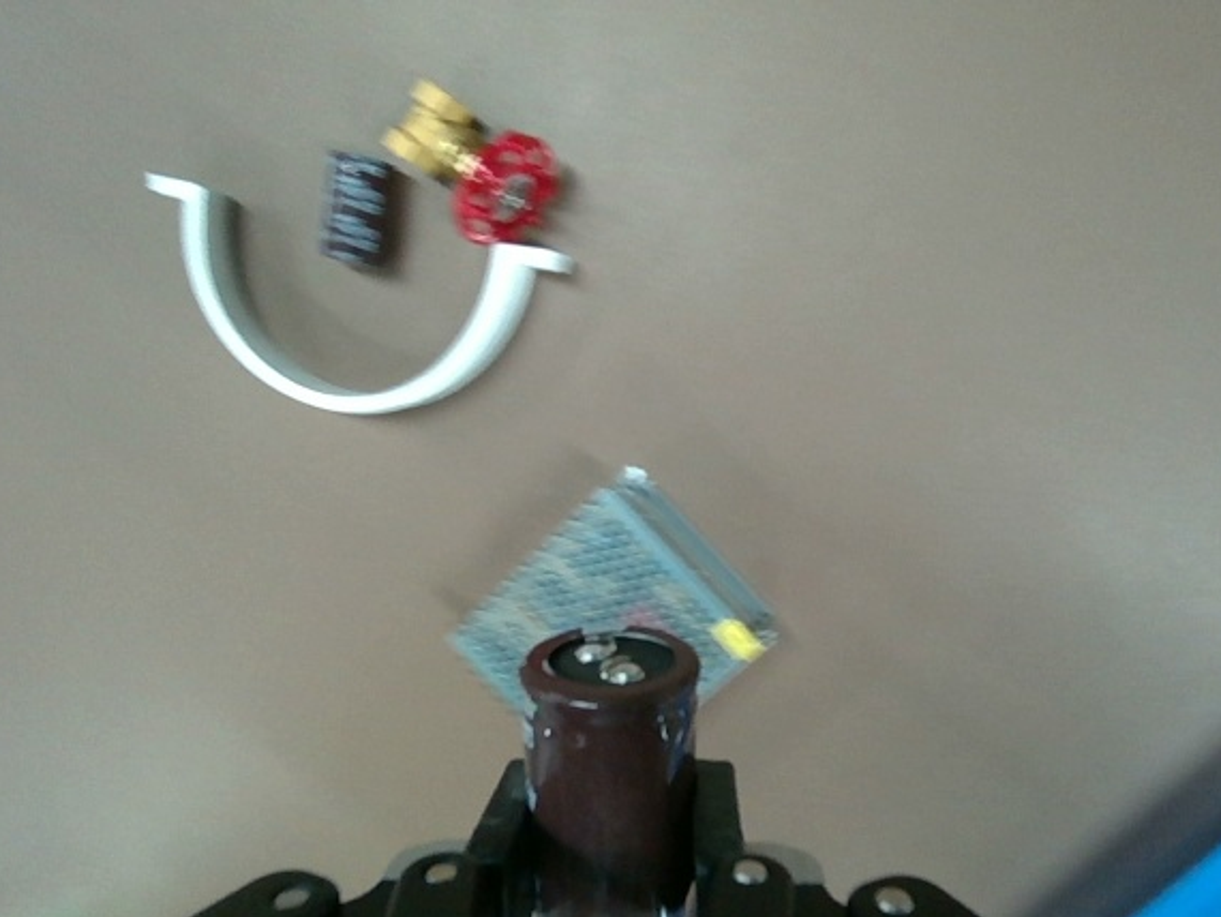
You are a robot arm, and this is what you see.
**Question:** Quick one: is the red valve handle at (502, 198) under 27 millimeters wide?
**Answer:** no

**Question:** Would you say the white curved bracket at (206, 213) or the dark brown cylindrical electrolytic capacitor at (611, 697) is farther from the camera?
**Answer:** white curved bracket

